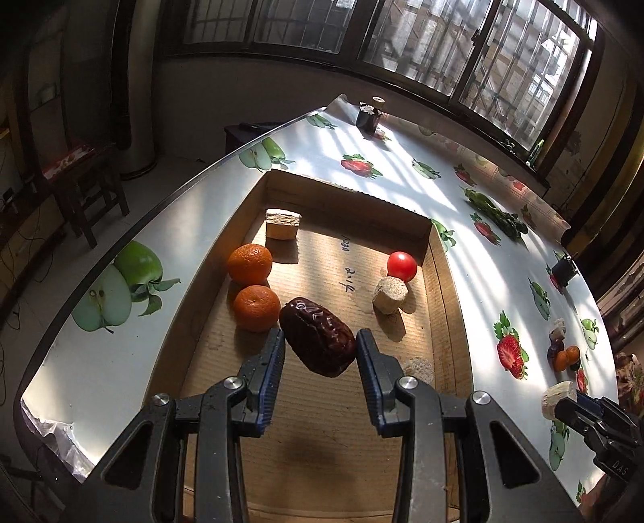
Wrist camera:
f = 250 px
For this image, determine the depth of the spot at pixel (440, 293).
Options: 43.0 cm | 22.4 cm
22.4 cm
How far back from the lens is the spot at pixel (302, 276)?
Options: 21.5 cm | 43.0 cm
21.5 cm
Can you tell if the red tomato located at (401, 266) is closer to the camera than the cardboard box located at (334, 435)?
Options: Yes | No
No
how far away is the cardboard box located at (334, 435) from the red tomato located at (401, 266)
Options: 15.7 cm | 9.1 cm | 5.3 cm | 3.1 cm
15.7 cm
Checking: how far is the dark red date located at (318, 342) from my camera right now?
Options: 11.0 cm | 15.8 cm | 22.6 cm
11.0 cm
I want the one farther from the camera, the spot at pixel (390, 369) or the spot at pixel (133, 410).
Options: the spot at pixel (390, 369) | the spot at pixel (133, 410)
the spot at pixel (133, 410)
